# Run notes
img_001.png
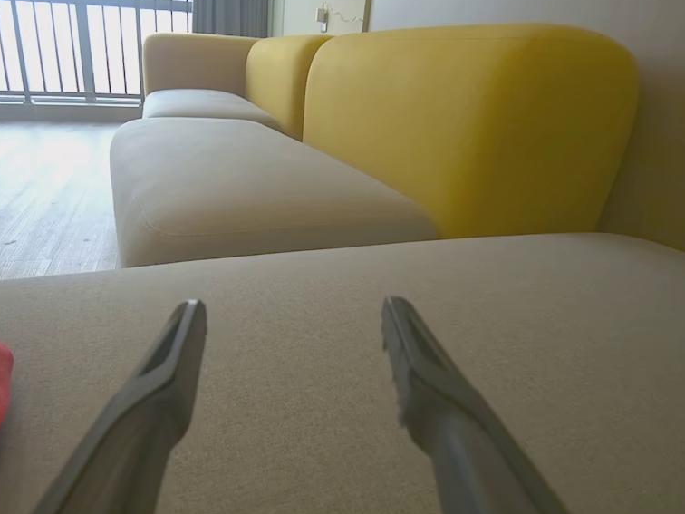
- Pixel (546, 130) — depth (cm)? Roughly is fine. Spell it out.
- eighty-two centimetres
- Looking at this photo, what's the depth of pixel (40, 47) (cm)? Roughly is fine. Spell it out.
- three hundred sixteen centimetres
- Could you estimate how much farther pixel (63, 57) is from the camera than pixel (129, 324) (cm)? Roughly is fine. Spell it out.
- two hundred eighty-nine centimetres
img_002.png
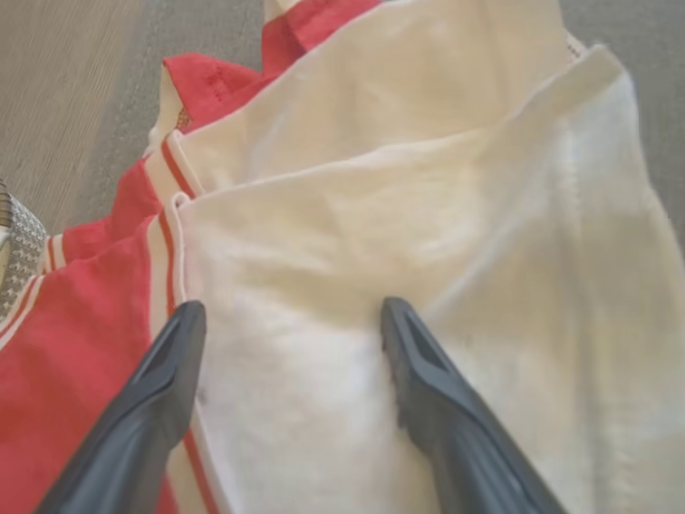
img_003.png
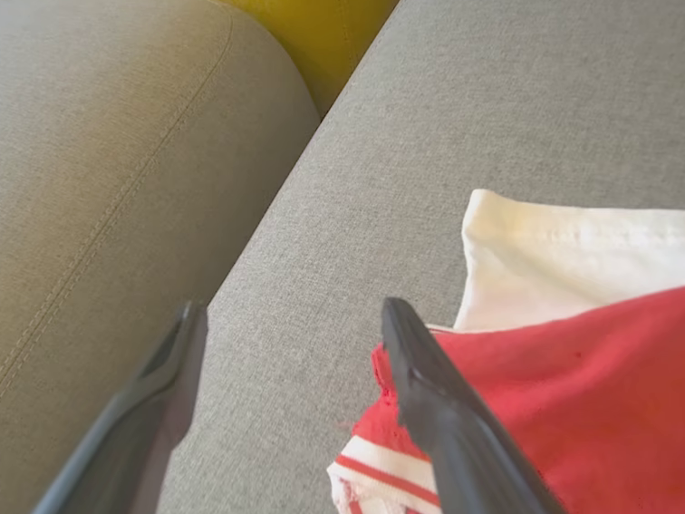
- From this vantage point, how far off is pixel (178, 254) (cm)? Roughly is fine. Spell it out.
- thirty-four centimetres
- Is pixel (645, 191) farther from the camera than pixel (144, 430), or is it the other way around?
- pixel (645, 191)
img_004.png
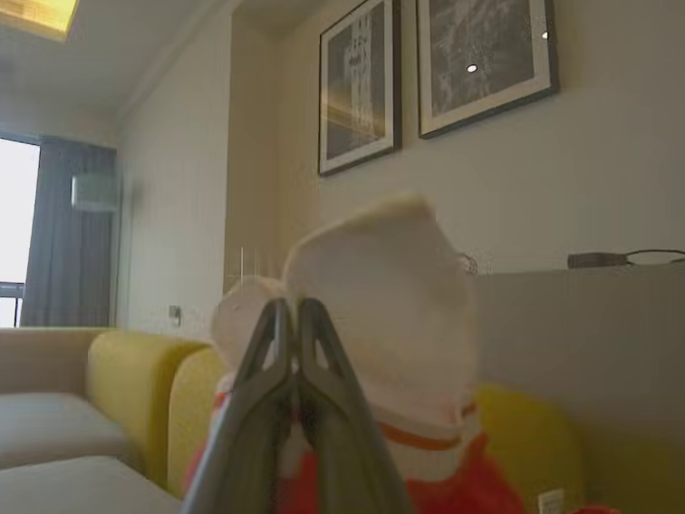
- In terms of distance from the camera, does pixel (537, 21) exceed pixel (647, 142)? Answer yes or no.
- yes
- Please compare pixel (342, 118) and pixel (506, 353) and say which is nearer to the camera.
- pixel (506, 353)
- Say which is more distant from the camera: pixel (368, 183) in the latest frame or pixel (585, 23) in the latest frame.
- pixel (368, 183) in the latest frame
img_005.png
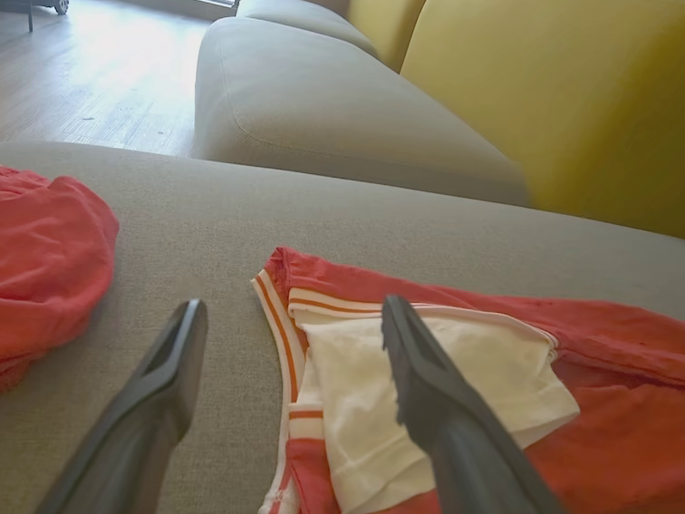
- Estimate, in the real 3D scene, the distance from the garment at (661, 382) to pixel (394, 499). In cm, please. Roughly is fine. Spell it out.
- twenty-two centimetres
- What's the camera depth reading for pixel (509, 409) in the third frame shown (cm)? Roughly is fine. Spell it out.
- fifteen centimetres
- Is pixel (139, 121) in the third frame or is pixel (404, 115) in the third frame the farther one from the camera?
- pixel (139, 121) in the third frame
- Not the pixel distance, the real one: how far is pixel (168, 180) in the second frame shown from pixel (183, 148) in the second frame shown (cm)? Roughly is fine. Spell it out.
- one centimetre
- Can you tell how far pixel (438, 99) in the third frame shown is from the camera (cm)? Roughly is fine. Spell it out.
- twenty-three centimetres
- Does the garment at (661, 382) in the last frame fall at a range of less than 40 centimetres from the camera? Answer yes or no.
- yes
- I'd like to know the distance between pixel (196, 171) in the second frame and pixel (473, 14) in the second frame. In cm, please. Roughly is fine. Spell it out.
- nine centimetres
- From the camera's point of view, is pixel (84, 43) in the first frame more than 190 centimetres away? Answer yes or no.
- yes
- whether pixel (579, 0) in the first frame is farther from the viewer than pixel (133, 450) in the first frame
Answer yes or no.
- yes
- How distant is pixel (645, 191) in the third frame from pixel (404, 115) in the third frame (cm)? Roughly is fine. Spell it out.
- eleven centimetres
